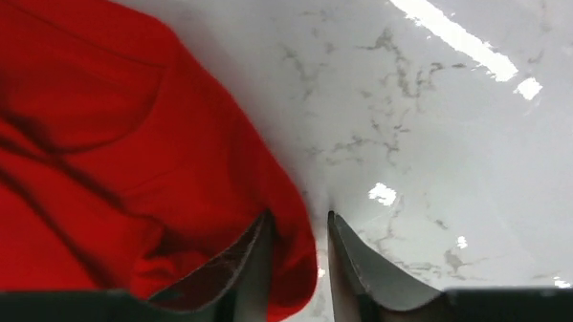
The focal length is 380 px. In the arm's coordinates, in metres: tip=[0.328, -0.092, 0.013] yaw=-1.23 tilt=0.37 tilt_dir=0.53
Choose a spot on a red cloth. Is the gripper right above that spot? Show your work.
Red cloth: at (137, 170)
Going straight down, the gripper lands at: (299, 223)
Error right in the image ≈ -0.059 m
Error up in the image ≈ 0.024 m
Image right, in the arm's axes = (cos(yaw), sin(yaw)) = (cos(-1.23), sin(-1.23)) = (0.334, -0.942)
Image up, in the arm's axes = (-sin(yaw), cos(yaw)) = (0.942, 0.334)
Move = error right × image right + error up × image up = -0.059 × (0.334, -0.942) + 0.024 × (0.942, 0.334) = (0.003, 0.064) m
Target = tip + move = (0.328, -0.092) + (0.003, 0.064) = (0.331, -0.028) m
Distance to move = √(0.003² + 0.064²) = 0.064 m
Lined up (within 0.02 m)? 0.064 ≥ 0.02, so no
